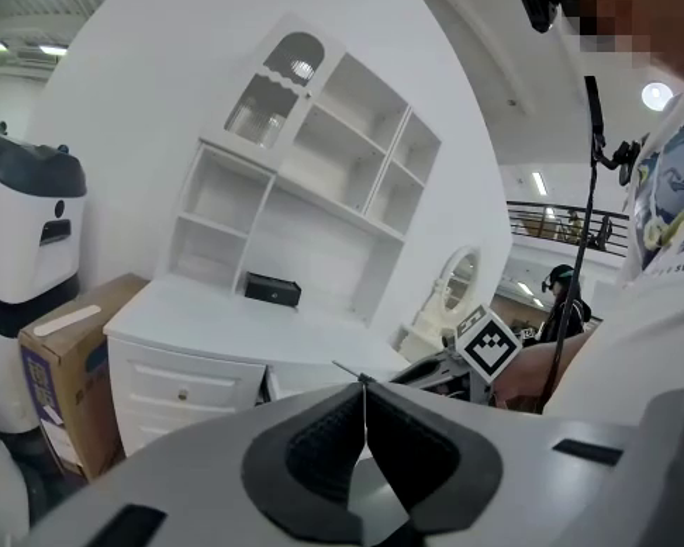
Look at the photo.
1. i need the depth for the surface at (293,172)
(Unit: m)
About 0.922 meters.
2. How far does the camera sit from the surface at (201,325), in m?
The camera is 0.511 meters from the surface at (201,325).
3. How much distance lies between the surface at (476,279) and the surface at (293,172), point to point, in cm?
Somewhere around 177.0 centimeters.
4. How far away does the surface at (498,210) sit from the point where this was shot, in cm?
171.3 centimeters or so.
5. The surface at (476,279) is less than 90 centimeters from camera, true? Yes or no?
No.
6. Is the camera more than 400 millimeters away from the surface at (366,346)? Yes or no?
Yes.
